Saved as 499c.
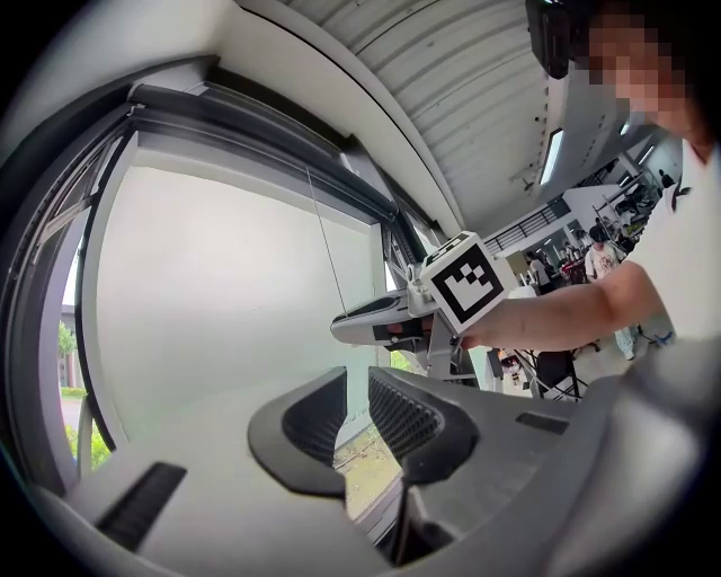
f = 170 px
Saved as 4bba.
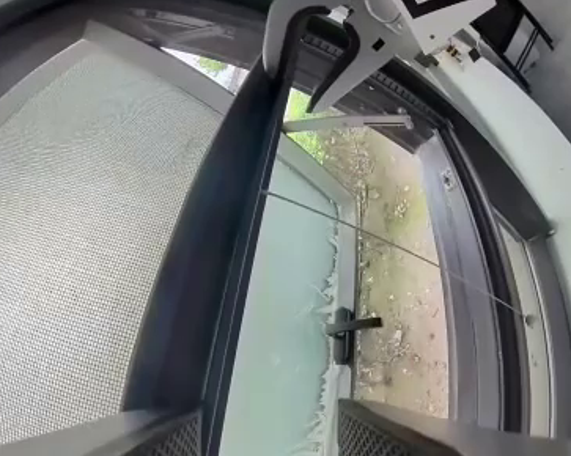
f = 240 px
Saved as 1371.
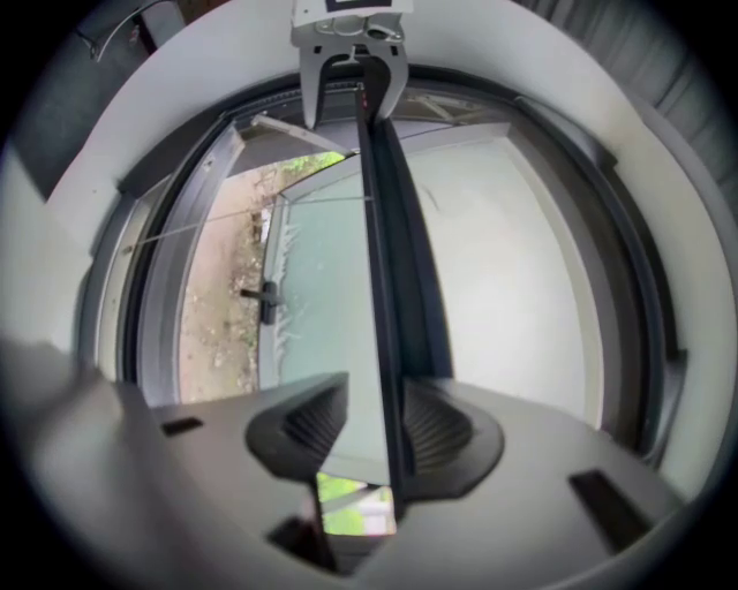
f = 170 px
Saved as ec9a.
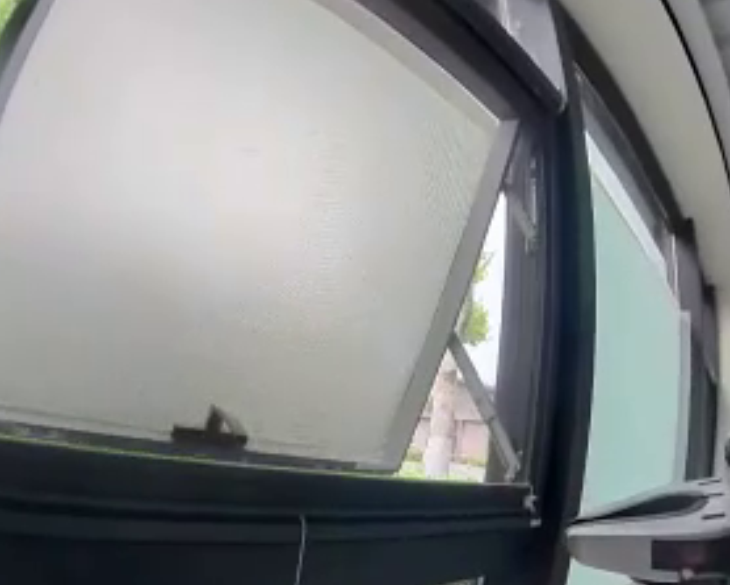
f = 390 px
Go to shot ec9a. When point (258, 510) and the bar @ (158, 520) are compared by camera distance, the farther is point (258, 510).
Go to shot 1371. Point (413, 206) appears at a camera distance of 127 millimeters.
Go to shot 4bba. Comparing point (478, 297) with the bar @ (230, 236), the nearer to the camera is the bar @ (230, 236).
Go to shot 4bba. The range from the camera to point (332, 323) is 479 millimeters.
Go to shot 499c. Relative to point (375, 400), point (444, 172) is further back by 1661 millimeters.
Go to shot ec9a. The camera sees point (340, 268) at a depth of 681 millimeters.
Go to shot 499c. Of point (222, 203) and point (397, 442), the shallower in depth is point (397, 442).
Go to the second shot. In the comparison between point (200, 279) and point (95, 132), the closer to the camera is point (200, 279).
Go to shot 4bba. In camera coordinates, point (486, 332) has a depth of 241 millimeters.
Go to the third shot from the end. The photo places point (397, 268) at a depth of 1643 millimeters.
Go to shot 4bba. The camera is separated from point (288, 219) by 536 millimeters.
